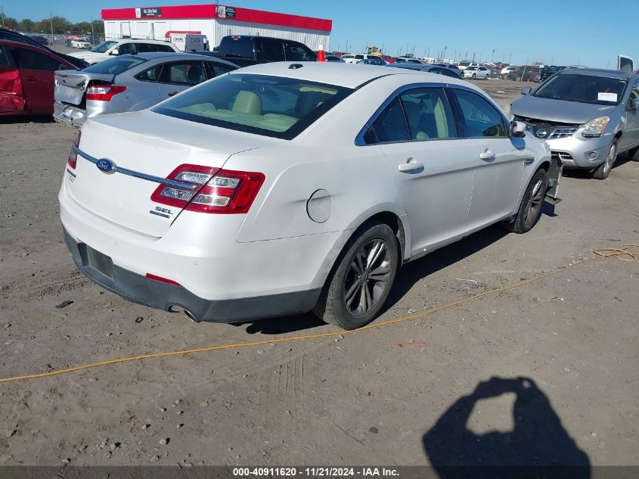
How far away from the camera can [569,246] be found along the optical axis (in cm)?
594

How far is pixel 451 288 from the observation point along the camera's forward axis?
4.61 m

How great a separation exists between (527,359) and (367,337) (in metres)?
1.07

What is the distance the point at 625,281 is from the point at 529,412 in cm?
263

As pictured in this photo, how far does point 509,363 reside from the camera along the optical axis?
3529mm

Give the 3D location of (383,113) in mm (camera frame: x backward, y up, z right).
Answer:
(-3697, 856, 433)

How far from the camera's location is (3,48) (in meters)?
10.5

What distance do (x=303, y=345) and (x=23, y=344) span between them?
5.62ft

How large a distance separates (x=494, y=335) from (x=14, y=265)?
374 centimetres

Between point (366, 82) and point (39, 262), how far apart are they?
296cm

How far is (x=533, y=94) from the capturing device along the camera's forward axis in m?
10.5

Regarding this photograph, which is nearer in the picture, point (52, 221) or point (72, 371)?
point (72, 371)

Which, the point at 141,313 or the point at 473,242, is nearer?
the point at 141,313

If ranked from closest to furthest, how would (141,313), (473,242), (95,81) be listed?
1. (141,313)
2. (473,242)
3. (95,81)

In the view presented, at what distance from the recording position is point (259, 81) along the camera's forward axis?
398 centimetres

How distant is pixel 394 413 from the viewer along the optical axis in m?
2.97

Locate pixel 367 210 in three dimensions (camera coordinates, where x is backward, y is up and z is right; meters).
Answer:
(-3.37, 0.18, 0.30)

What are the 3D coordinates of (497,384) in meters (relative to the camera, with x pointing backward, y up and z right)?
(-3.29, -0.88, 1.08)

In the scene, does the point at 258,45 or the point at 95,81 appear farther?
the point at 258,45

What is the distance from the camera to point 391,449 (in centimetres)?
270

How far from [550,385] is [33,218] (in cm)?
486

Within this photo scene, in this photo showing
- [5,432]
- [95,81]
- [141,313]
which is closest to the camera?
[5,432]

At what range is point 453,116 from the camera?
4.44m
